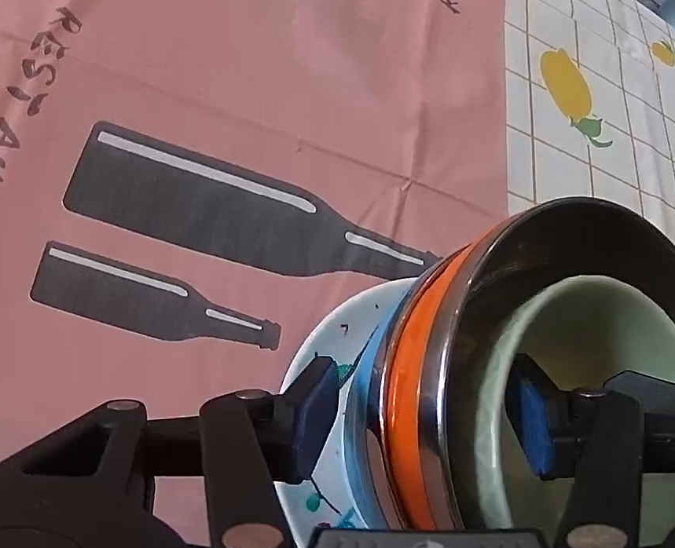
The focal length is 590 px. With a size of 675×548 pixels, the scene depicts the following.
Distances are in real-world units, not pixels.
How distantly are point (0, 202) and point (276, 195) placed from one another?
116 mm

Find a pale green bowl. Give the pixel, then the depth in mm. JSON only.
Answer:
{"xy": [613, 334], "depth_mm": 158}

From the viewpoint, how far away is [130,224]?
21.7 cm

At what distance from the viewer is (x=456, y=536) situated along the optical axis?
62 millimetres

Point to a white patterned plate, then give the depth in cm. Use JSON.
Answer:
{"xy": [338, 334], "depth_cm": 21.4}

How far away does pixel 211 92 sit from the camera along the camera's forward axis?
9.83 inches

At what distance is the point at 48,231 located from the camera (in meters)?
0.203

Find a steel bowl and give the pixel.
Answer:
(581,238)

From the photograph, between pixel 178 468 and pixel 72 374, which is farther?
pixel 72 374

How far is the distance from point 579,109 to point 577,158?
0.043 m

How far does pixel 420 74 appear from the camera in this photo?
0.306 metres

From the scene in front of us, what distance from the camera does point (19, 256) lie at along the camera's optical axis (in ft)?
0.642

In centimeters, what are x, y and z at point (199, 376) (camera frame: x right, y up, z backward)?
(-5.1, -3.8, -20.9)

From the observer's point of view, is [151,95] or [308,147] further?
[308,147]

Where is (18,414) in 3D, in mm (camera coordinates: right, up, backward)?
(-112, -50, -178)

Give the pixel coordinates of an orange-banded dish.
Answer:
(409, 373)

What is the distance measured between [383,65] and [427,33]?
0.047 m

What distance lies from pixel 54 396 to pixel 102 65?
0.140m

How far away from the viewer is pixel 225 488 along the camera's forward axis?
76mm

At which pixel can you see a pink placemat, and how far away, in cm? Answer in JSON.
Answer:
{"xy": [236, 57], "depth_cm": 26.1}

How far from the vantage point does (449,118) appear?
0.302 meters

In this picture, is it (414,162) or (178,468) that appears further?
(414,162)
